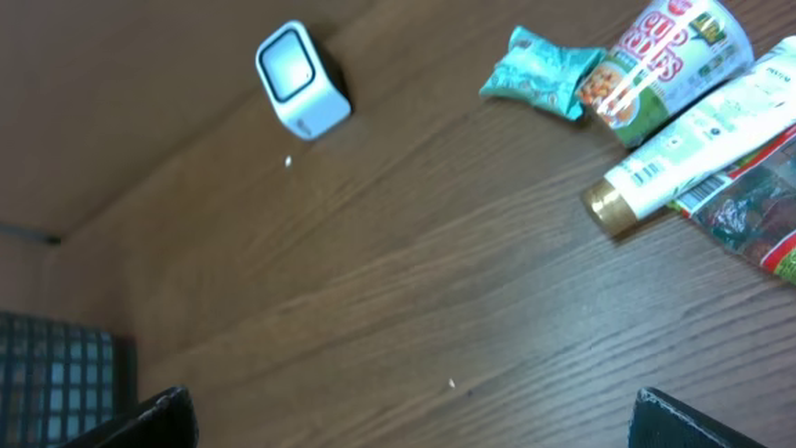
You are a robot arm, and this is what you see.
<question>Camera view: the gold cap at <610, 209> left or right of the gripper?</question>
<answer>Pretty sure it's right.</answer>
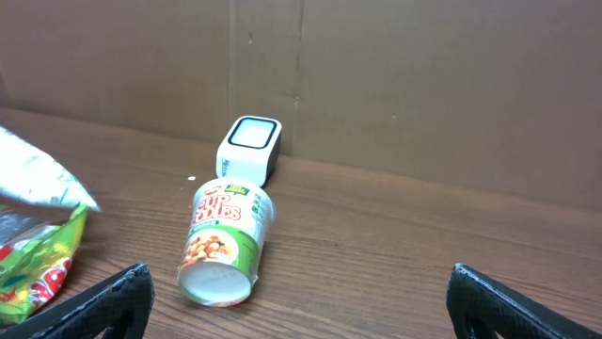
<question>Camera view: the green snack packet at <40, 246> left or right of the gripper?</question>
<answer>Pretty sure it's left.</answer>
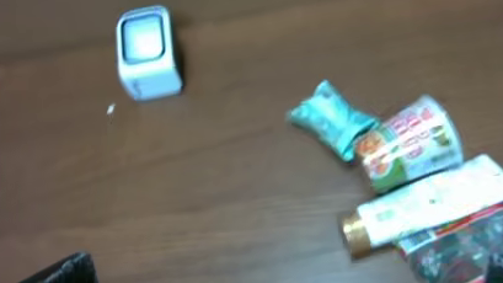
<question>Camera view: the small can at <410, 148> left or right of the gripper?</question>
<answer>Pretty sure it's right.</answer>
